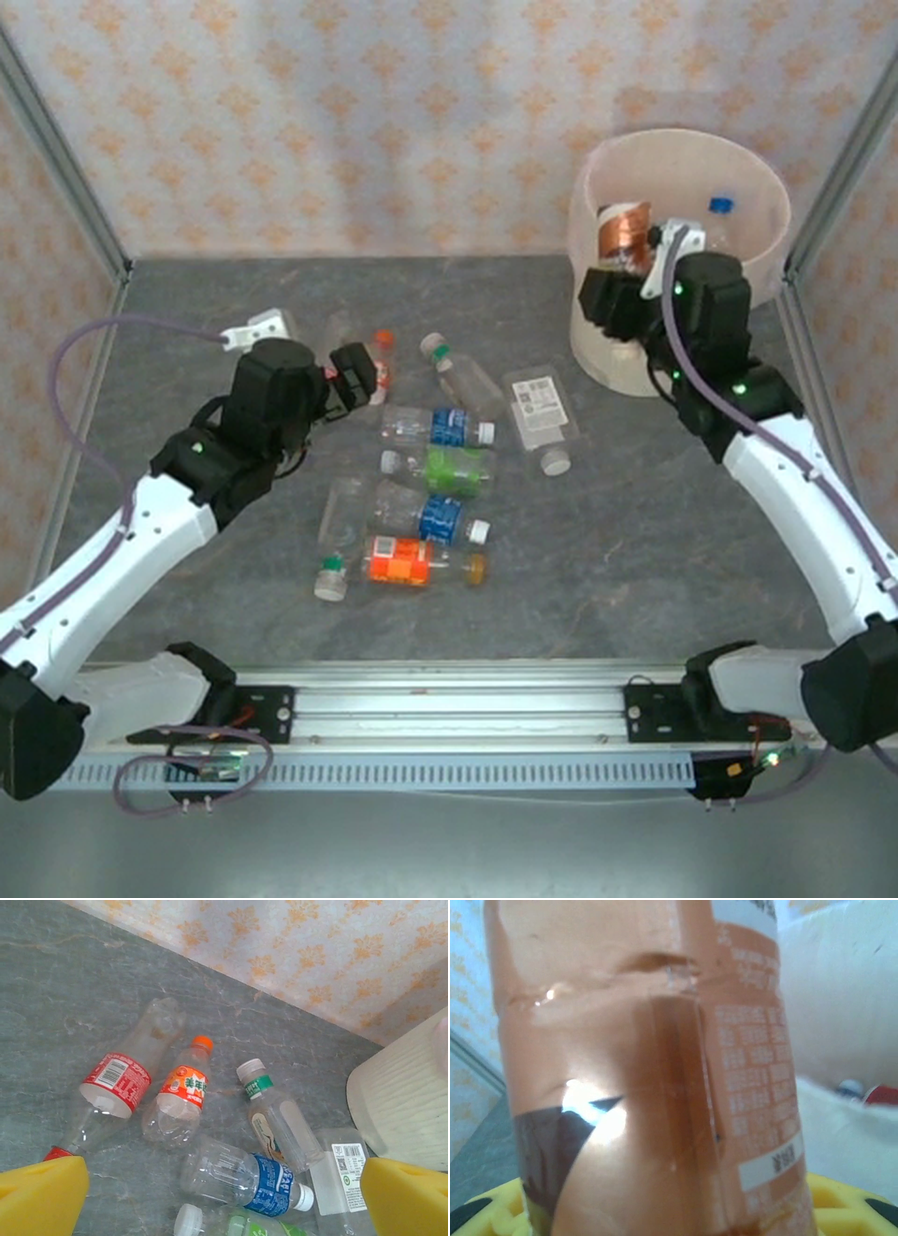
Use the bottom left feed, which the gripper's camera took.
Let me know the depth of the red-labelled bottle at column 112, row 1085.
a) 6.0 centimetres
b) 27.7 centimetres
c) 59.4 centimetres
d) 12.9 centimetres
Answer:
b)
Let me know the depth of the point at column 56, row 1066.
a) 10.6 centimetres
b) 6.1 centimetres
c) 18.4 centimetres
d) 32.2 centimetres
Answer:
d)
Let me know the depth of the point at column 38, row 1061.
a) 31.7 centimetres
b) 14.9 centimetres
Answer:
a)
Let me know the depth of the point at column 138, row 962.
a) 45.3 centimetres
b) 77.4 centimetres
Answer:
a)
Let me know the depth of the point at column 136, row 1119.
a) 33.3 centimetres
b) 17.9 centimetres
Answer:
a)
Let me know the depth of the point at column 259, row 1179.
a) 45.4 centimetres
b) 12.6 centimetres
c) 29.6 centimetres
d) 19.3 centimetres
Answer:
c)
